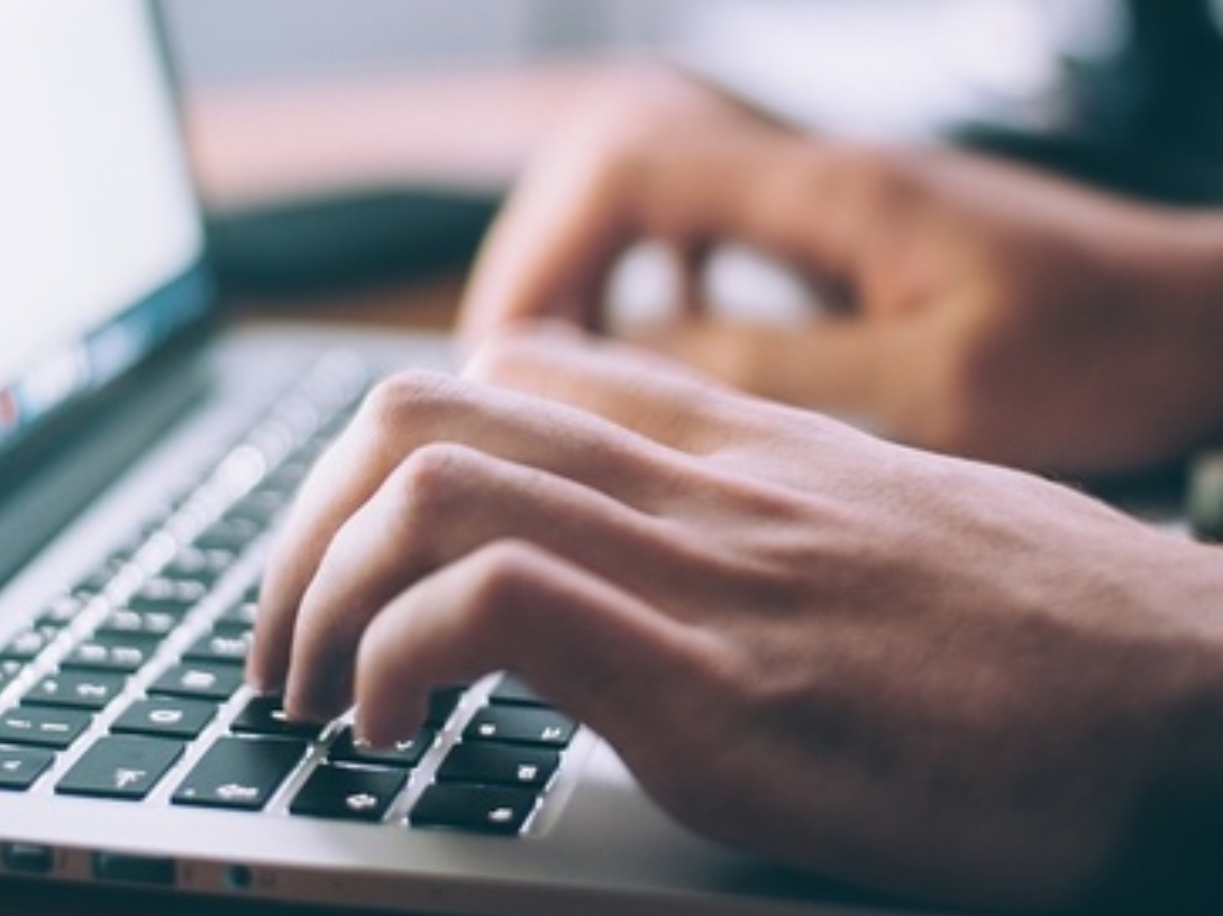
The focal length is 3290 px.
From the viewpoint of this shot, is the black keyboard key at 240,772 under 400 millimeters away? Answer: nope
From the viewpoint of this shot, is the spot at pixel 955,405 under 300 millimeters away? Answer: nope
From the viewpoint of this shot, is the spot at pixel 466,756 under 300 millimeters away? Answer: nope
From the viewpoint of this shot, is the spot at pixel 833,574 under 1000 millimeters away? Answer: yep
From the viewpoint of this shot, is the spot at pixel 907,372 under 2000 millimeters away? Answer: yep
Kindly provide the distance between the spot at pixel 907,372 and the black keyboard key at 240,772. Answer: about 23.4 centimeters
